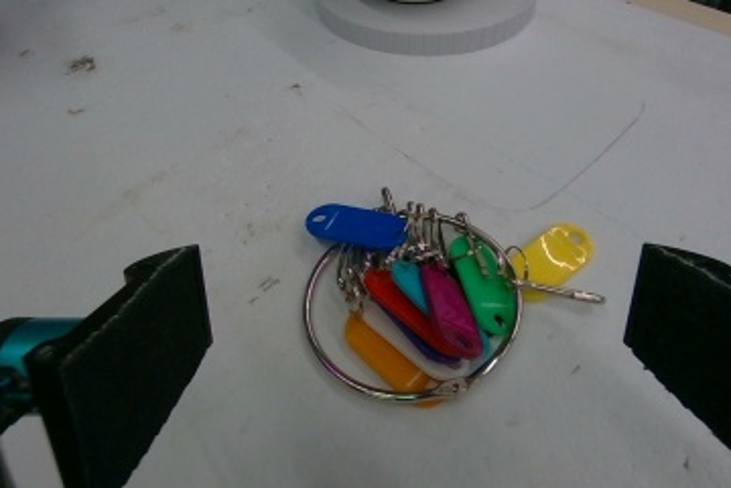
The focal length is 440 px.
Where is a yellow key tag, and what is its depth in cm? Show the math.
Location: (559, 253)
Edge pixels: (540, 234), (568, 279)
Size in pixels = sqrt((568 - 540)^2 + (279 - 234)^2) = 53 px
Real size: about 2.3 cm
Distance from the camera = focal length * real size / size in pixels = 440 * 2.3 / 53 = 19.1 cm
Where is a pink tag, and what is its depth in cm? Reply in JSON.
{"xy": [451, 318], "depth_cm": 15.6}
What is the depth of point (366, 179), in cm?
22.6
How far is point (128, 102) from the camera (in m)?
0.274
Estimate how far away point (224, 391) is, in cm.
16.3
